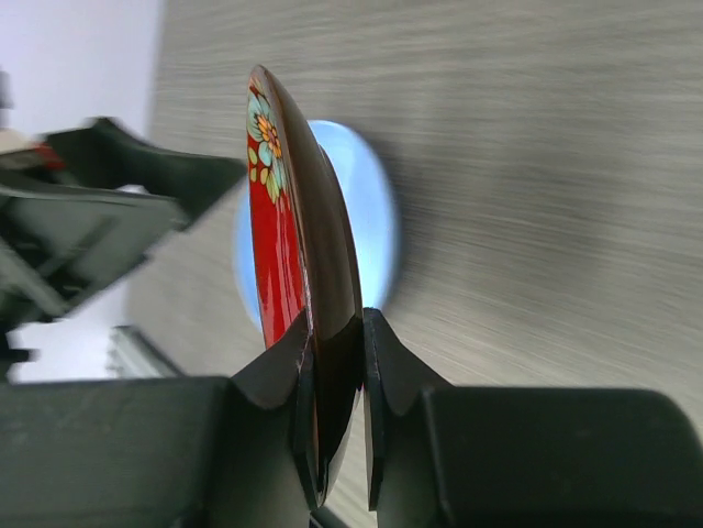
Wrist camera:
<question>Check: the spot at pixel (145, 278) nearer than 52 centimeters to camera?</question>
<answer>no</answer>
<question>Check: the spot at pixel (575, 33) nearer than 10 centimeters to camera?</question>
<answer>no</answer>
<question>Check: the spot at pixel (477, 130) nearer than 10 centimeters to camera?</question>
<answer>no</answer>
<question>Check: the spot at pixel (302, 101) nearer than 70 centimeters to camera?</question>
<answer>yes</answer>
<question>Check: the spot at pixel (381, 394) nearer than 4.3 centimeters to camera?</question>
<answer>no</answer>
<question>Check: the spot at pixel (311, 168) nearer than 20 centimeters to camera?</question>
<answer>yes</answer>
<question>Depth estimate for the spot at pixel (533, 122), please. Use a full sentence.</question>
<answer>The range from the camera to the spot at pixel (533, 122) is 26.5 centimeters.</answer>
